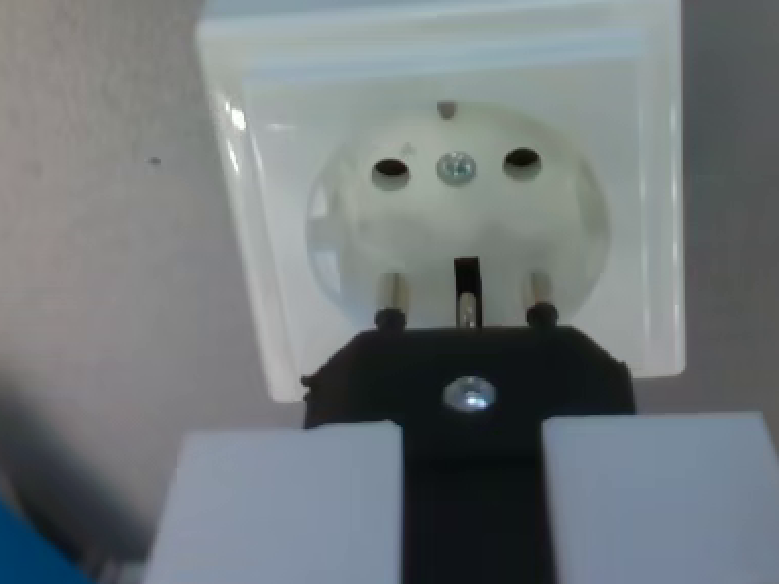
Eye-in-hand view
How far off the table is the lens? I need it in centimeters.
19.0 centimetres
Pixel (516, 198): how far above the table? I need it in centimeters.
3.6 centimetres
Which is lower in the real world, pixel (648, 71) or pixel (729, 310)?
pixel (729, 310)
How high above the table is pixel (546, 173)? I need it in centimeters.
3.7 centimetres
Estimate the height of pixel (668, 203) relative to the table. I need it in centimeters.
5.1 centimetres
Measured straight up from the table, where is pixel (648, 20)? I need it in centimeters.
5.0 centimetres
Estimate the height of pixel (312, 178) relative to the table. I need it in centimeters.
5.2 centimetres
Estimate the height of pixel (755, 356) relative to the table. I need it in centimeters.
0.0 centimetres
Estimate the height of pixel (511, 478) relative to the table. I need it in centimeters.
10.8 centimetres
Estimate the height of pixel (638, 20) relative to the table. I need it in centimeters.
5.0 centimetres
